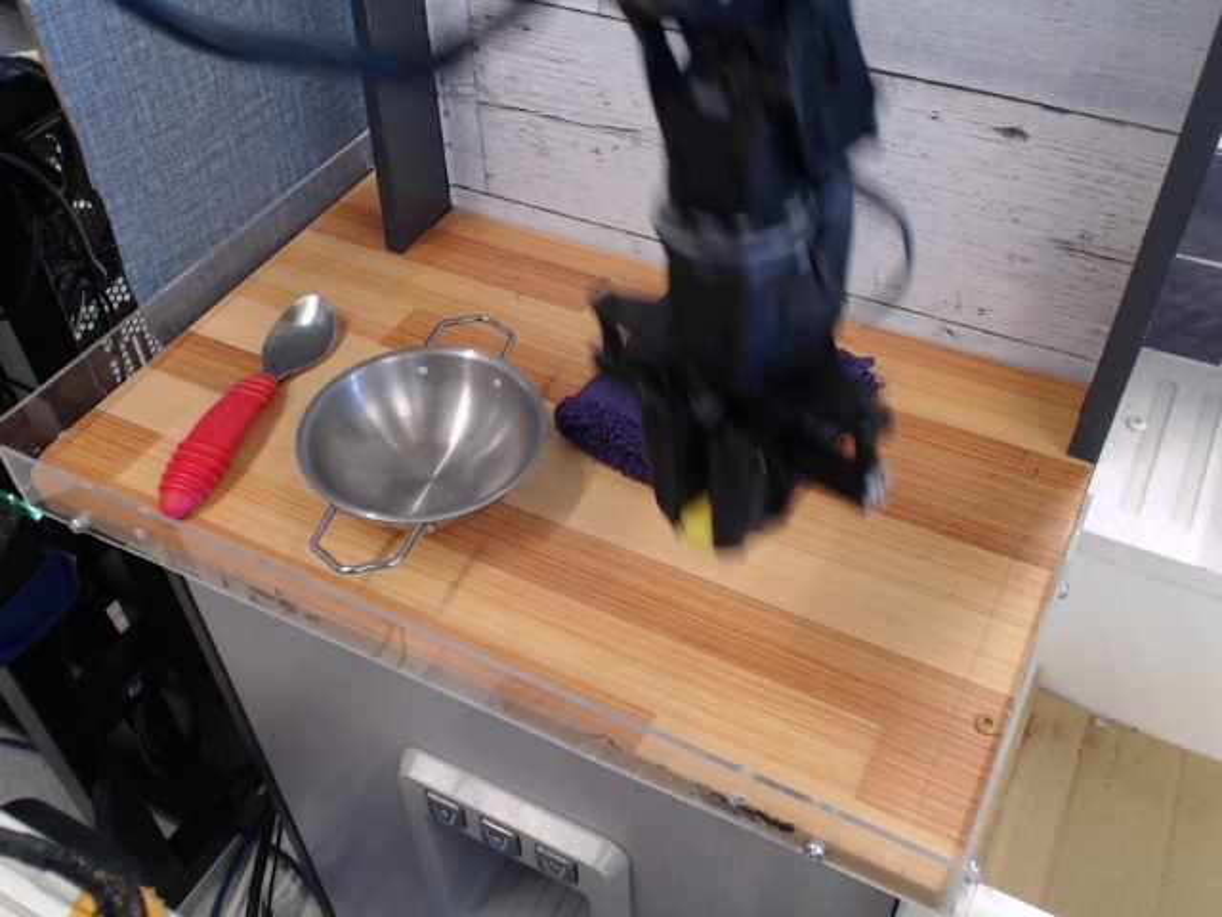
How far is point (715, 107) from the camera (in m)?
0.269
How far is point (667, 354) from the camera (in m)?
0.326
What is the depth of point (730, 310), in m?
0.299
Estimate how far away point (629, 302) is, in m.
0.344
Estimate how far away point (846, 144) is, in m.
0.286
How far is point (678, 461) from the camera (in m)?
0.348
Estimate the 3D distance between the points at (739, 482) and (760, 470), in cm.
0.7
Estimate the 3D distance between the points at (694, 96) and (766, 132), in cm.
2.0
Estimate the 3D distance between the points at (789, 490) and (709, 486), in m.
0.030
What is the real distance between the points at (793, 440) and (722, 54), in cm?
10.3
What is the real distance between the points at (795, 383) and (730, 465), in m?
0.031
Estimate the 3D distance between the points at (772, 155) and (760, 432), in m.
0.078
